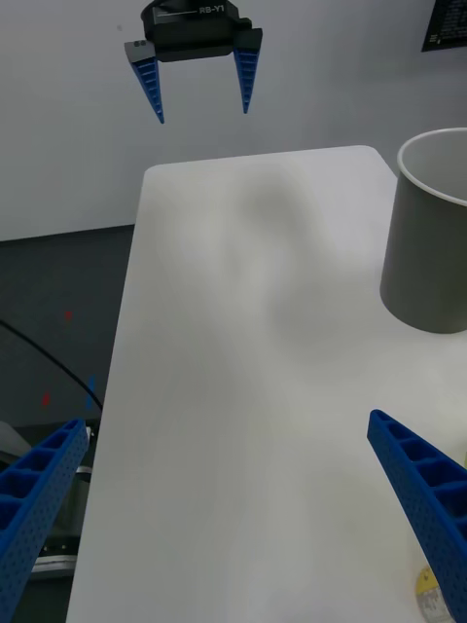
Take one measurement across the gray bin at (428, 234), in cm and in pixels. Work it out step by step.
Real span ≈ 27.9 cm
Edge pixels: (423, 133), (423, 330)
Apparent span = 330 - 133 = 197 px
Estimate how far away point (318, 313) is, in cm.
61.8
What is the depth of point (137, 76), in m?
0.475
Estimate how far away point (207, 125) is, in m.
1.749
